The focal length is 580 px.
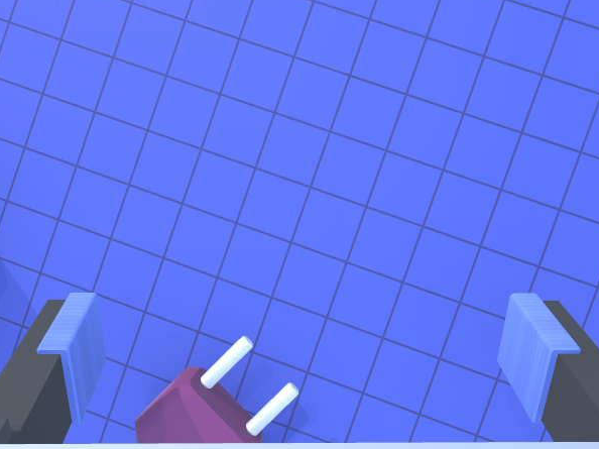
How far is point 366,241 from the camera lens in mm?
179

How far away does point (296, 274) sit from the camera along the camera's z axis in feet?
0.592

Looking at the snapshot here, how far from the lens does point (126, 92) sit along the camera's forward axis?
181 millimetres

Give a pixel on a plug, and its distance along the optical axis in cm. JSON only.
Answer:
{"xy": [207, 408], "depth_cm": 16.0}

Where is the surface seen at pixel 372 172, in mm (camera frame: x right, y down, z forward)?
(23, -16, 179)

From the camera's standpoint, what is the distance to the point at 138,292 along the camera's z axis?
18.3 centimetres

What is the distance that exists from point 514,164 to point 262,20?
3.52 inches

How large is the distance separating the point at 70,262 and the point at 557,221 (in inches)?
5.99

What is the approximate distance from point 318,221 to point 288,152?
2.3 cm

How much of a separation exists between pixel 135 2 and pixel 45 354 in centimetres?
11.4

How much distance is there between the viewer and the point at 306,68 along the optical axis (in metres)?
0.179

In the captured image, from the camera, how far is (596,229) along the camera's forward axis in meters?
0.176

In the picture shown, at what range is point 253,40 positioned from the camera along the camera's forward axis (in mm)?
179

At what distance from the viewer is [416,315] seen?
179 millimetres

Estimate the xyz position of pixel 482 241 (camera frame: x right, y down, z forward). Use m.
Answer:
(0.056, 0.005, 0.178)
